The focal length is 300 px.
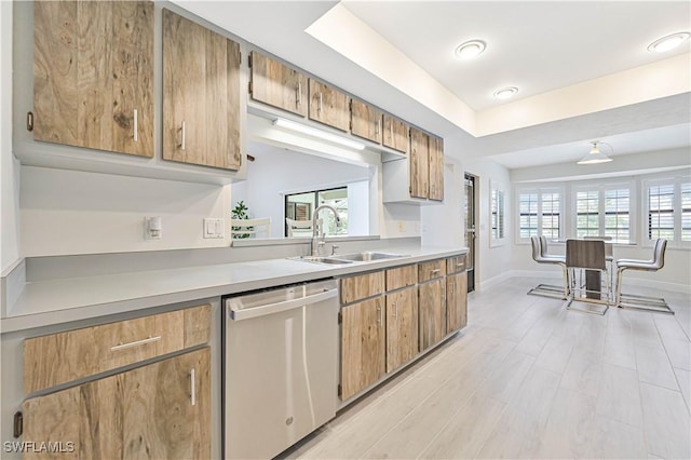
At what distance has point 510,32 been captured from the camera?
2.15m

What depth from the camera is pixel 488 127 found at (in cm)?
354

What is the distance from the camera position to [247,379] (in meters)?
1.33

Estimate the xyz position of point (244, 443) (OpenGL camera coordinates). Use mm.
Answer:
(-453, -956, -1327)

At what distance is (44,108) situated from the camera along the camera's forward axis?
3.54 feet

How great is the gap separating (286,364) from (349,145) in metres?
1.89

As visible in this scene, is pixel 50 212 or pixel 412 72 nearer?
pixel 50 212

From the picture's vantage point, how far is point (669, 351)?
279 cm

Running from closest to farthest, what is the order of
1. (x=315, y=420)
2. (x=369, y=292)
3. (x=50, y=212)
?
1. (x=50, y=212)
2. (x=315, y=420)
3. (x=369, y=292)

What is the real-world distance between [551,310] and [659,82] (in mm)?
2930

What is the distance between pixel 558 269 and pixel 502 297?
2.86 meters

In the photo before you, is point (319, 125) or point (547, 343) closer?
point (319, 125)

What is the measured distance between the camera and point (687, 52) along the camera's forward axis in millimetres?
2416

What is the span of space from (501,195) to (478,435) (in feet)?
19.8

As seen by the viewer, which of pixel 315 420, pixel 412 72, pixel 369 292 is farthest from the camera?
pixel 412 72

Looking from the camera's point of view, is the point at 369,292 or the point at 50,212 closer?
the point at 50,212

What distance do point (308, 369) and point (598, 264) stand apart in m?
4.87

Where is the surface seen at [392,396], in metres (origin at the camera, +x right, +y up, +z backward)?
(0.32, -1.15, -2.05)

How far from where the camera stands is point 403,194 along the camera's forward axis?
9.83 feet

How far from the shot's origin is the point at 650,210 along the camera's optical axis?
5859 millimetres

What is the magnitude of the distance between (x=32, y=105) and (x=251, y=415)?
149cm

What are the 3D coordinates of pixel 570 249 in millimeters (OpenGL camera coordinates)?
(3532, -313, -4645)

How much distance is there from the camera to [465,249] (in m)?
3.22
